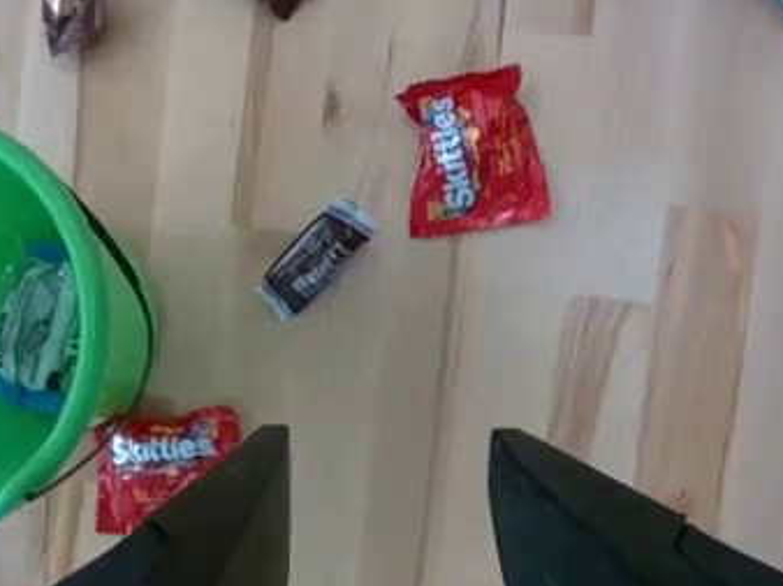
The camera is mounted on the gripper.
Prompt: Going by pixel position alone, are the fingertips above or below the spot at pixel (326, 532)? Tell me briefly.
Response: The fingertips appear above the spot at pixel (326, 532) in the picture.

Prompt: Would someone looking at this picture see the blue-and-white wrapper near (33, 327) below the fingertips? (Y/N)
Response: N.

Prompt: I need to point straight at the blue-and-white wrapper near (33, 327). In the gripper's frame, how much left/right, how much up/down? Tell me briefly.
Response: You'd move 16.4 cm to the left and 7.9 cm down.

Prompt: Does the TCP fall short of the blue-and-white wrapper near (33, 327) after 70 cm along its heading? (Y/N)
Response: N

